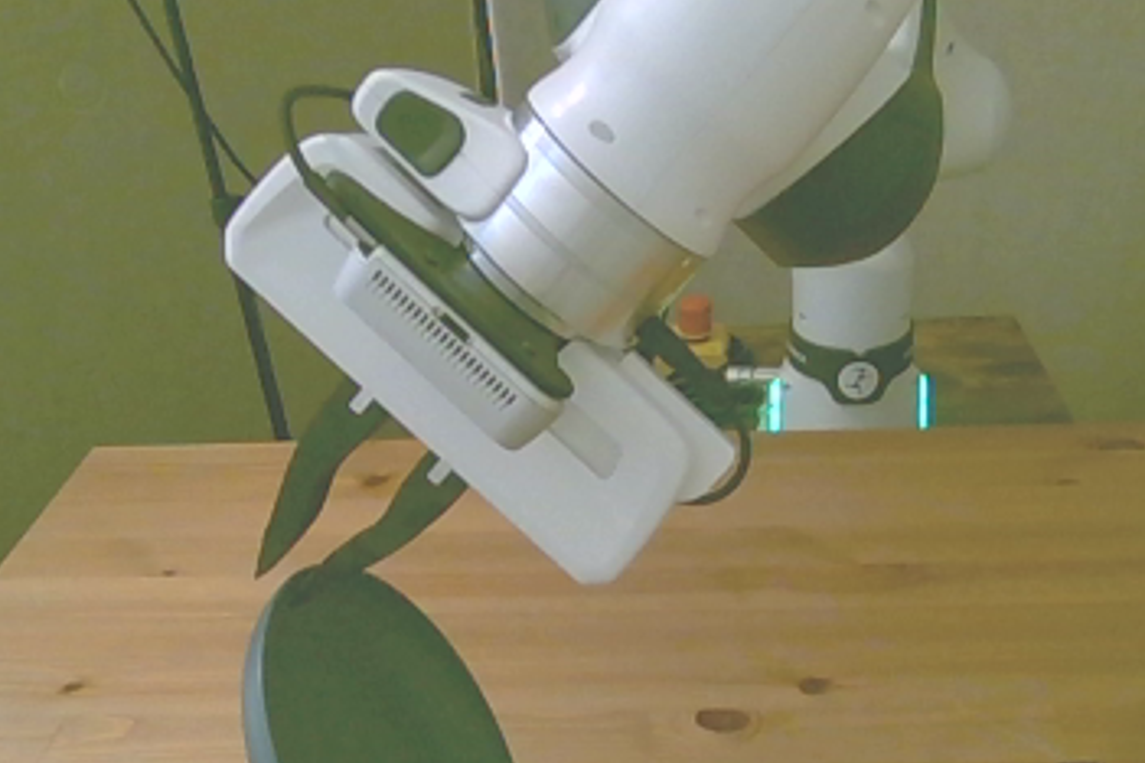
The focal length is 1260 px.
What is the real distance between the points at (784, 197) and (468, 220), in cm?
14.5
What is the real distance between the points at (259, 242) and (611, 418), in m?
0.149
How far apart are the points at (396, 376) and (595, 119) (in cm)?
12.7
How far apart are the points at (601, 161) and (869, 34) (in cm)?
9.7
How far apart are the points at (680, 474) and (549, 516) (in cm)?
5.4
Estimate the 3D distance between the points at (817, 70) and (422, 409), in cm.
19.0
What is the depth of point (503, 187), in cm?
43.0
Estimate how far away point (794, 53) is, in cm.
40.5
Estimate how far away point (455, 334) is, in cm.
47.2
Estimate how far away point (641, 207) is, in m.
0.424
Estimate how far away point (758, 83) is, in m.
0.407
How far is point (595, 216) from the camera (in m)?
0.425
